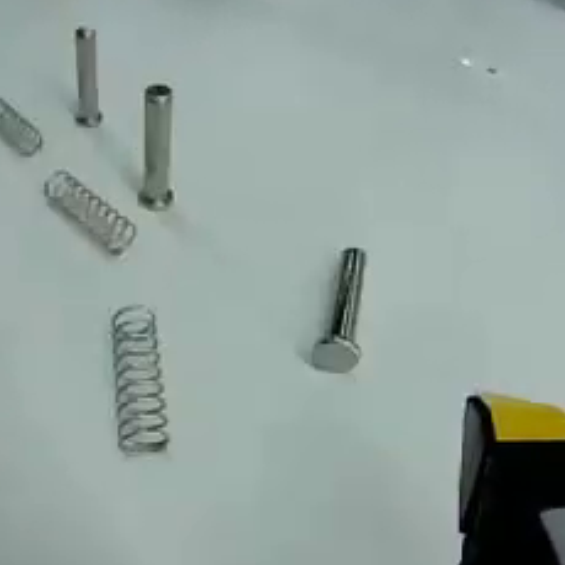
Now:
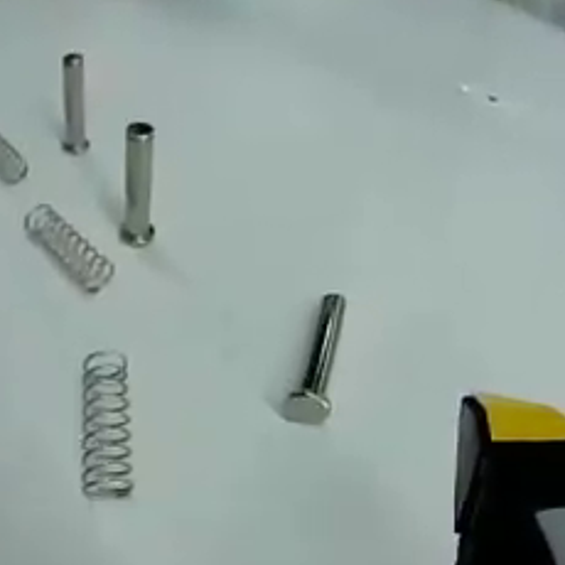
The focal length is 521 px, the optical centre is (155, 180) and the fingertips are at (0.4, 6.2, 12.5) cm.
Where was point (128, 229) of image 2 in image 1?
[147, 194]
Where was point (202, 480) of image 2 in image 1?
[236, 431]
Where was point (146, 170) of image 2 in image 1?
[164, 134]
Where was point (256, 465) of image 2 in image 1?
[284, 418]
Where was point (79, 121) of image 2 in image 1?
[92, 94]
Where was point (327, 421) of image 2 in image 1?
[356, 369]
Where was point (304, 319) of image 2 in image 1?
[325, 273]
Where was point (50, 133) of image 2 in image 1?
[63, 108]
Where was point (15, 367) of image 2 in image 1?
[41, 328]
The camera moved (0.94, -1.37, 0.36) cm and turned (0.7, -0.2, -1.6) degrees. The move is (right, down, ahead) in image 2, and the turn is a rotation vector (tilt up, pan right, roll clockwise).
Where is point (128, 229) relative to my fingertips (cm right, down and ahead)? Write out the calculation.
In image 1: (147, 194)
Lens distortion: small
Without the rotation = (147, 194) rotated by (-0.7, 0.2, 1.6) degrees = (148, 200)
Disparity in y = 200 − 229 = -29 px
Pixels from centre = 200 − 180 = 20 px
Depth = (focal length × move down − pixels from centre × move ahead) ÷ disparity = (521 × (-1.37) − 20 × 0.36) ÷ (-29) = (-713.77 − 7.2) ÷ (-29) = -720.97 ÷ (-29) = 24.9 cm
Right of the camera = (x − centre x) × depth ÷ focal length = (128 − 155) × 24.9 ÷ 521 = -1.3 cm
Down from the camera = (y − centre y) × depth ÷ focal length = (229 − 180) × 24.9 ÷ 521 = 2.3 cm
From the fingertips = (right, down, depth) − fingertips = (-1.3, 2.3, 24.9) − (0.4, 6.2, 12.5) = (-1.7, -3.9, 12.4) cm
If I closed now, would that point be between the fingertips? no
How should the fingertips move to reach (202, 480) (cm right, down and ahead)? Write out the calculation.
In image 1: (236, 431)
Lens distortion: too large to triangulate
Estimated depth ≈ 14.7 cm
Right of the camera ≈ 1.5 cm
Down from the camera ≈ 9.6 cm
From the fingertips = (right, down, depth) − fingertips = (1.5, 9.6, 14.7) − (0.4, 6.2, 12.5) = (1.1, 3.4, 2.2) cm
If I closed now, would that point be between the fingertips? no
